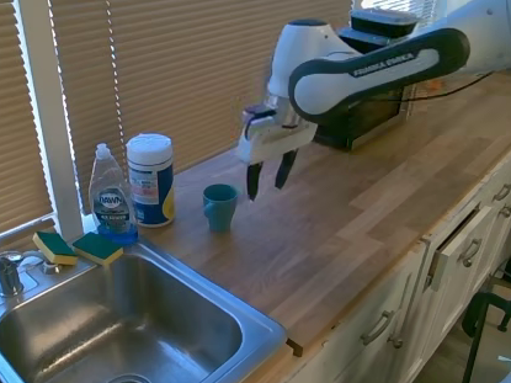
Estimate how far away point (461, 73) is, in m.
0.69
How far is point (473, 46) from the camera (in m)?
0.66
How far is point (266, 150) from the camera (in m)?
0.94
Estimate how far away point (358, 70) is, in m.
0.72
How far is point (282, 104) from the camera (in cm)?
89.1
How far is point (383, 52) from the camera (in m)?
0.70
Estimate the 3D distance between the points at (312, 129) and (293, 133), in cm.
5.9
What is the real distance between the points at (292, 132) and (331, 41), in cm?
19.8
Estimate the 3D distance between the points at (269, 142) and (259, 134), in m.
0.04
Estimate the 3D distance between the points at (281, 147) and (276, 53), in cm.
18.2
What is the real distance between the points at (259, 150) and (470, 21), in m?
0.39
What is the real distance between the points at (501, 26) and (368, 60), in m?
0.17
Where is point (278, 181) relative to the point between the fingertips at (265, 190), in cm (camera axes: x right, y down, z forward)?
3.2, -1.9, 1.8
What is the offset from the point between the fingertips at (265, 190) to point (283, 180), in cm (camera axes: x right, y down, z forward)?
4.0, -2.1, 0.9
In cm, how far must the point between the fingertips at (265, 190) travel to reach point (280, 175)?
4.7
